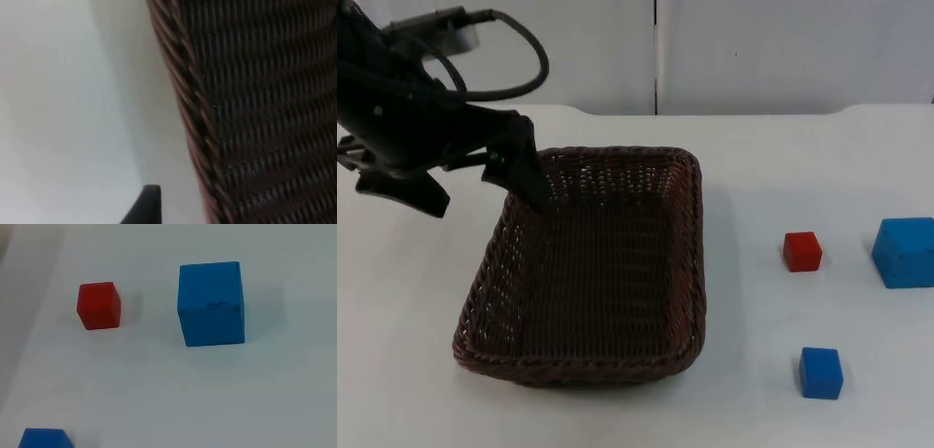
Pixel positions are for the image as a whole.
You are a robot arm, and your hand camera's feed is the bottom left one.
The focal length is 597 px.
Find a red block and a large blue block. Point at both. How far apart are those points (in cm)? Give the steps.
Red block: at (99, 305), depth: about 50.1 cm
Large blue block: at (210, 304), depth: about 46.4 cm
Difference in the image plane: about 9.5 cm
Depth difference = 50.1 - 46.4 = 3.7 cm
Distance = sqrt(difference in the image plane^2 + depth difference^2) = sqrt(9.5^2 + 3.7^2) = 10.2 cm
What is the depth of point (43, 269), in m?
0.574
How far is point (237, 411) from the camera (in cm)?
45.8
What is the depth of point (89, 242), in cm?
59.7
